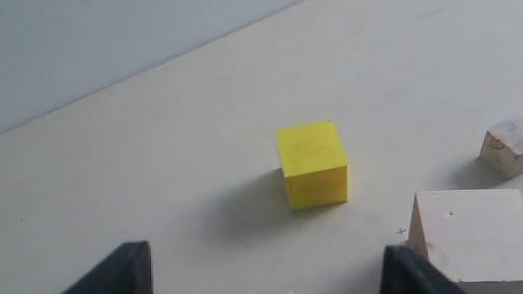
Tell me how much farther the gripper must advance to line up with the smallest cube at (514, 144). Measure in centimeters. The fingertips would draw even with the smallest cube at (514, 144) after a forward move of 35 cm.
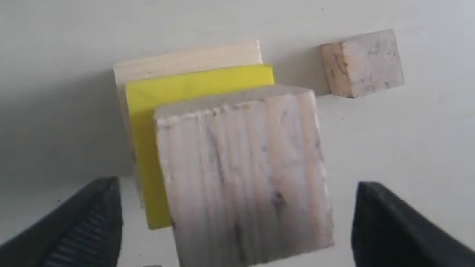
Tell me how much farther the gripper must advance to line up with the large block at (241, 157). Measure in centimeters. The fingertips would draw even with the large block at (241, 157) after a forward move of 1 cm.
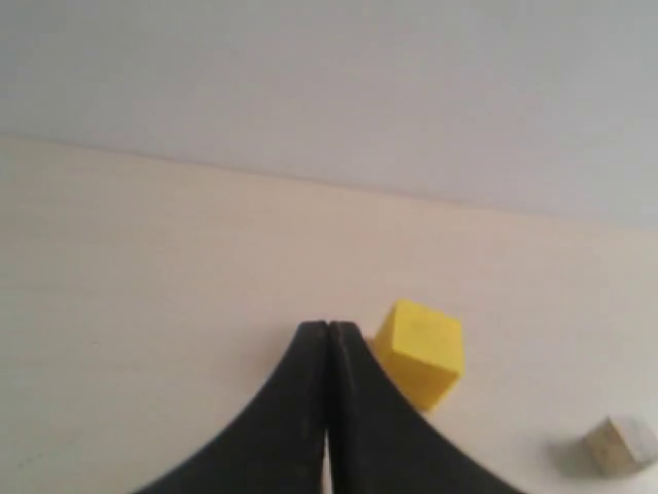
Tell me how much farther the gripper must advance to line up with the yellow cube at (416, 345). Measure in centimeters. The fingertips would draw even with the yellow cube at (416, 345) after a forward move of 25 cm.
